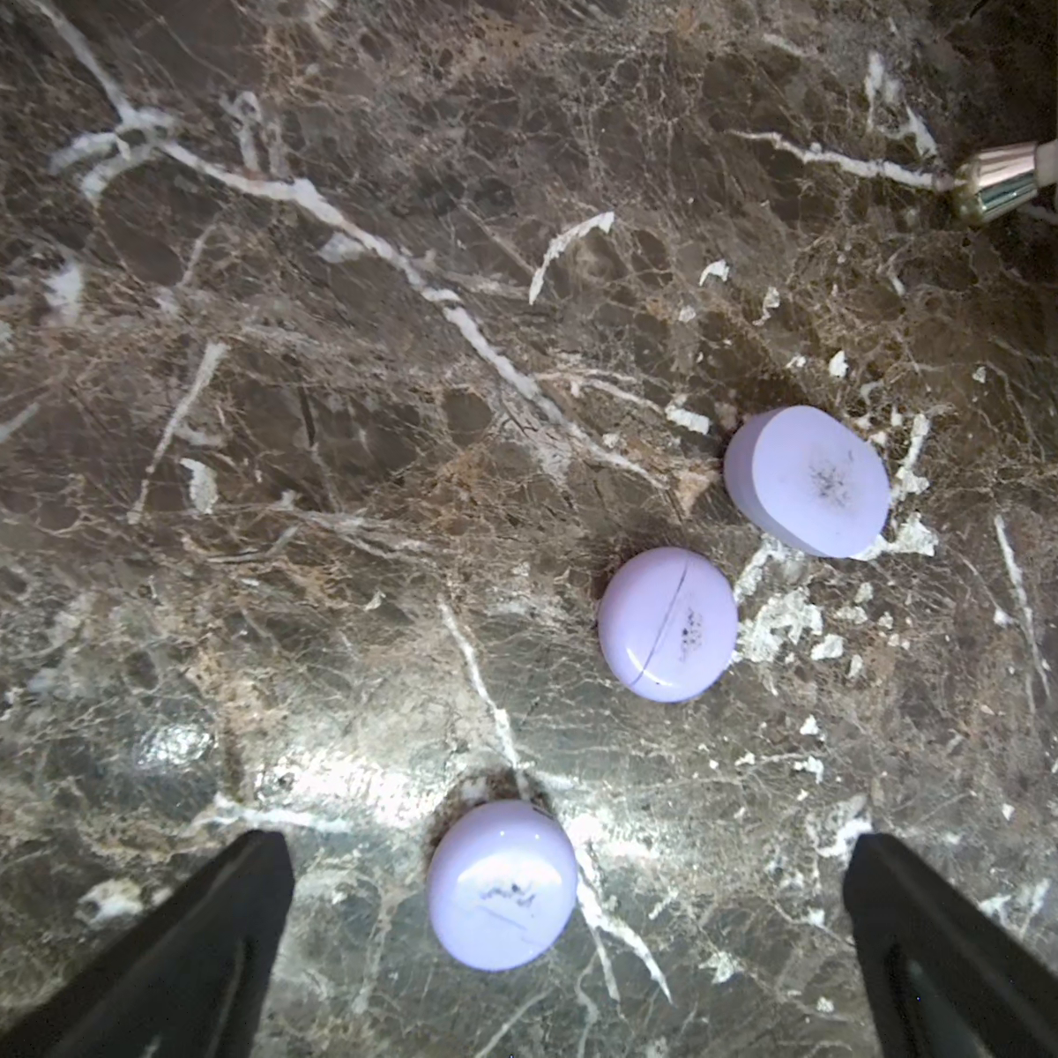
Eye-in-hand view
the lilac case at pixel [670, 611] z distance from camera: 20 cm
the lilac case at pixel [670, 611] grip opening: 5 cm
